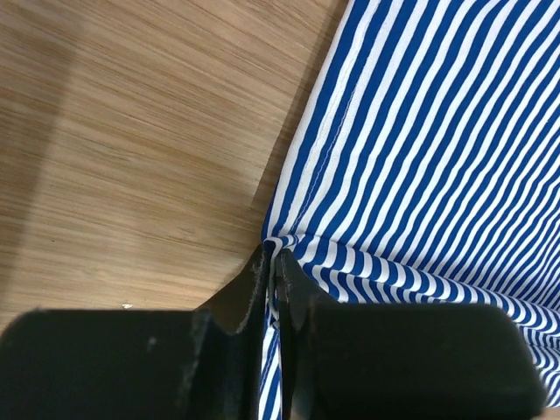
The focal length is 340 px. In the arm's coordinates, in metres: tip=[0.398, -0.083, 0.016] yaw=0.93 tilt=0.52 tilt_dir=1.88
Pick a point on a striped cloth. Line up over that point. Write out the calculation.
Striped cloth: pixel (416, 194)
Where the gripper would land: (271, 250)
Error right in the image: about 0.072 m
Error up in the image: about 0.017 m
Image right, in the arm's axes = (cos(yaw), sin(yaw)) = (cos(0.93), sin(0.93)) = (0.598, 0.802)
Image up, in the arm's axes = (-sin(yaw), cos(yaw)) = (-0.802, 0.598)
Move = error right * image right + error up * image up = 0.072 * (0.598, 0.802) + 0.017 * (-0.802, 0.598) = (0.029, 0.068) m
New position = tip + move = (0.398, -0.083) + (0.029, 0.068) = (0.427, -0.015) m
Distance to move = sqrt(0.029^2 + 0.068^2) = 0.074 m
Lined up already (within 0.02 m)? 0.074 >= 0.02, so no
